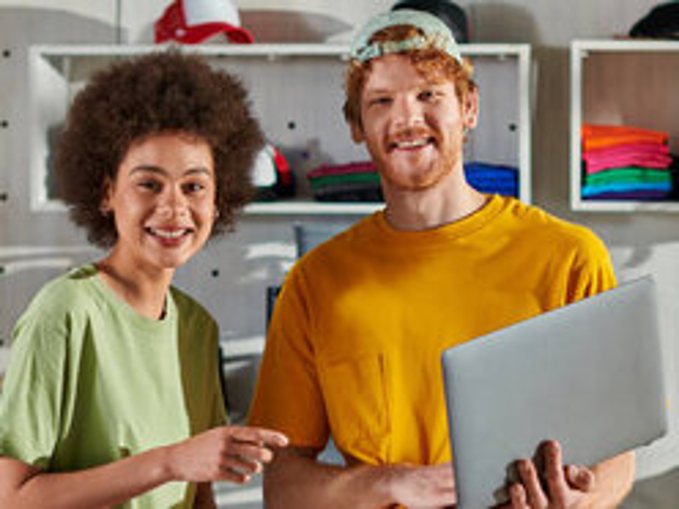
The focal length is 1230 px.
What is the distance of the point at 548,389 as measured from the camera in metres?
1.20

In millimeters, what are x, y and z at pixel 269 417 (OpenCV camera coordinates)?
(-78, 183, 1385)

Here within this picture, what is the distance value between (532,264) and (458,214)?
9 cm

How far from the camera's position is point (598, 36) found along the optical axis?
3.20m

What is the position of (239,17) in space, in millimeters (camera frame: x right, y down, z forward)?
(-261, -620, 3226)

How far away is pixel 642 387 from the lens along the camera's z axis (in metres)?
1.26

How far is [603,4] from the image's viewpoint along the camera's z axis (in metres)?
3.20

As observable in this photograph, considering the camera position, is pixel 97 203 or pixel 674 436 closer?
pixel 97 203

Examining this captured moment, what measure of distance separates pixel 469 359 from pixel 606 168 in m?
1.93

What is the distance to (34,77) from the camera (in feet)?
9.95

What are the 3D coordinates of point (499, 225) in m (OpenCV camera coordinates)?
(0.17, -0.03, 1.32)

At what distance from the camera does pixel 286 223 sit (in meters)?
3.26

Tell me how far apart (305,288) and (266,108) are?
6.44 feet

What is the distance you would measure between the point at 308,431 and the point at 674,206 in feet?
5.97

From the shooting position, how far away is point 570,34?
10.5 feet

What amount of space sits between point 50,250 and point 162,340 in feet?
6.70

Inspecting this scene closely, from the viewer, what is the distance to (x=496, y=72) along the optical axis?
320 centimetres

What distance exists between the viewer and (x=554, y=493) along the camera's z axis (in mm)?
1205

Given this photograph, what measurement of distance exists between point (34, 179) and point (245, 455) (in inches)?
76.5

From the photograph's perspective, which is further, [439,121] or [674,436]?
[674,436]

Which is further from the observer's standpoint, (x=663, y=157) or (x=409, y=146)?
(x=663, y=157)
